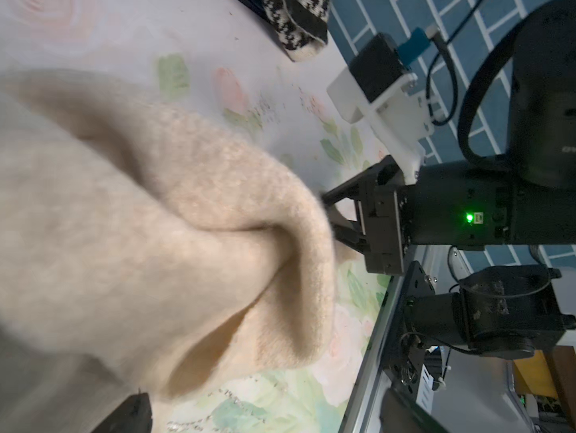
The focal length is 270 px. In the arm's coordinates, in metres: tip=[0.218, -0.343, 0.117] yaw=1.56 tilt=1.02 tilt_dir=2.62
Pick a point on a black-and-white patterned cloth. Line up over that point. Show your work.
Black-and-white patterned cloth: pixel (296, 8)
Where the gripper would land: (166, 377)
Gap right in the image ≈ 0.080 m
Gap up in the image ≈ 0.354 m
Image right, in the arm's axes = (cos(yaw), sin(yaw)) = (cos(1.56), sin(1.56)) = (0.011, 1.000)
Image up, in the arm's axes = (-sin(yaw), cos(yaw)) = (-1.000, 0.011)
Move = gap right × image right + gap up × image up = 0.080 × (0.011, 1.000) + 0.354 × (-1.000, 0.011) = (-0.353, 0.084) m
New position = tip + move = (0.218, -0.343) + (-0.353, 0.084) = (-0.135, -0.259) m
Length of the move = √((-0.353)² + 0.084²) = 0.363 m
Lined up to begin with (within 0.02 m)? 0.363 ≥ 0.02, so no
